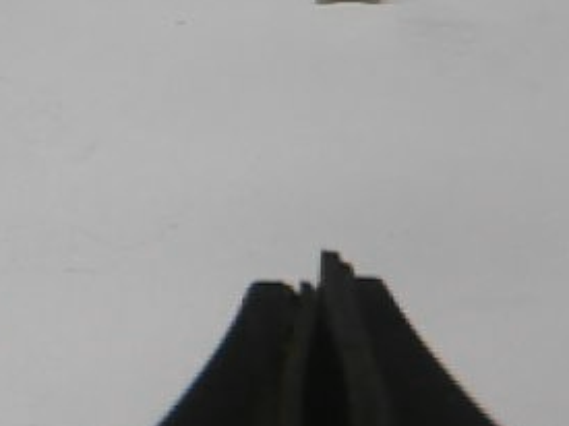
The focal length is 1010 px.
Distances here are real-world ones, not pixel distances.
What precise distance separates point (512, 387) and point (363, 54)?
0.178 m

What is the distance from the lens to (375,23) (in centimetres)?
48.4

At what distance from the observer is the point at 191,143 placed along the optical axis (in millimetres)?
443

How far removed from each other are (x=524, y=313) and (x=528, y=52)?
0.142m

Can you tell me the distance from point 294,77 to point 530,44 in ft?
0.370

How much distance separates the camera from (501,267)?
39.5cm

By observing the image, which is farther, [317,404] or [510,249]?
[510,249]

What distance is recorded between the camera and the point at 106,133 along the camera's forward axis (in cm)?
44.9

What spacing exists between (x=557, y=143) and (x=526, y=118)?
1.8 cm

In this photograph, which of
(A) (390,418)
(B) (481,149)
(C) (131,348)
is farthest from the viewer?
(B) (481,149)

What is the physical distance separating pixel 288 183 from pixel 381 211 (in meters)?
0.042

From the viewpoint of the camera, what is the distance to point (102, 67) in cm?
47.4

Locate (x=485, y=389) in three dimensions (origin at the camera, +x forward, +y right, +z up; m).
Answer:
(0.365, 0.071, -0.062)

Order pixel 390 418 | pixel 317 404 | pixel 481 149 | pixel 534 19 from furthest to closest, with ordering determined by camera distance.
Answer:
pixel 534 19 → pixel 481 149 → pixel 317 404 → pixel 390 418

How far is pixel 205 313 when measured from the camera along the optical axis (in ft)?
1.279

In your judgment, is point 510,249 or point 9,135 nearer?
point 510,249

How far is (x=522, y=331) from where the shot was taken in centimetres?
37.8

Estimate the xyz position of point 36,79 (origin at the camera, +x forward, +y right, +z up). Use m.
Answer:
(0.471, -0.115, 0.062)

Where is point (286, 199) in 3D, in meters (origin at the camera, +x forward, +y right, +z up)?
(0.422, 0.001, 0.006)

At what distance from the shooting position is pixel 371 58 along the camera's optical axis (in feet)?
1.542

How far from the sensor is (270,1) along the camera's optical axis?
19.57 inches

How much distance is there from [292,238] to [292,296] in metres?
0.287

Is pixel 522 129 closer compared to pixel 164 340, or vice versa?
pixel 164 340
